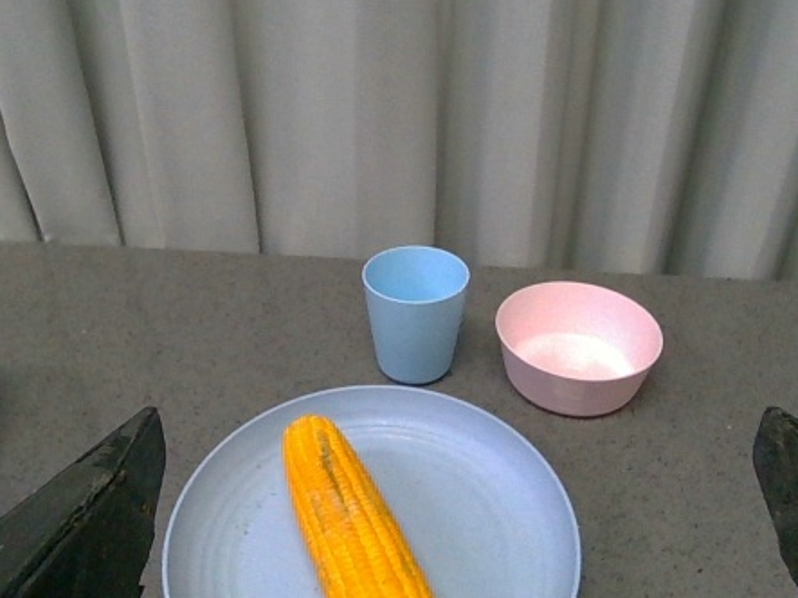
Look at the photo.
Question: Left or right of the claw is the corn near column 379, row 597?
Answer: Left.

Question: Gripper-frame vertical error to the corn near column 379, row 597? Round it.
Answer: Down: 9 in.

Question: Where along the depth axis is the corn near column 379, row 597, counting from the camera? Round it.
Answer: 13 in.

